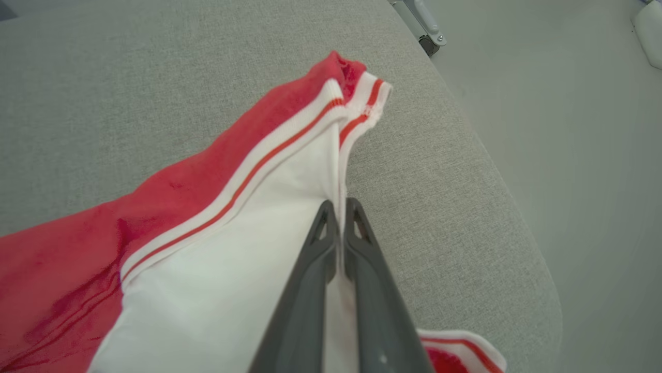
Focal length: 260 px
pixel 381,132 depth from viewpoint (centimetres): 22.2
pixel 520,340 depth (centimetres): 17.7
depth reading for pixel 102,267 (centimetres): 14.6
pixel 208,259 z-depth (centimetres): 14.8
